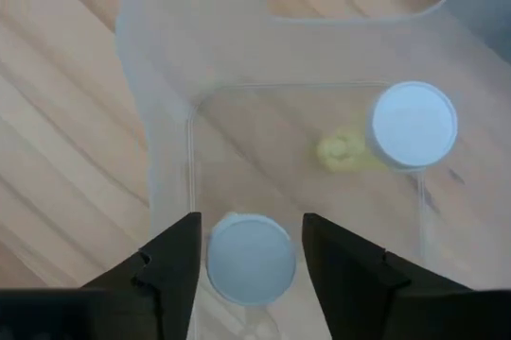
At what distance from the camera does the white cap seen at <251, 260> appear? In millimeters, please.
89 mm

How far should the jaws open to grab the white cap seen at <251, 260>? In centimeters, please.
2.6 cm

